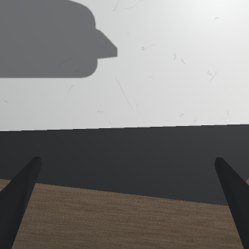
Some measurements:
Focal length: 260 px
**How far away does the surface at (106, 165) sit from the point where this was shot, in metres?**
0.30 metres

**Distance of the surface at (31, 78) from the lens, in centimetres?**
23 centimetres

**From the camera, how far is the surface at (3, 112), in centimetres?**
25 centimetres

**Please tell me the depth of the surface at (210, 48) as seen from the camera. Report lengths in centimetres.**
21 centimetres

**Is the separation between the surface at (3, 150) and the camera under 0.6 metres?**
yes

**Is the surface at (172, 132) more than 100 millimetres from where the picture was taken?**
yes

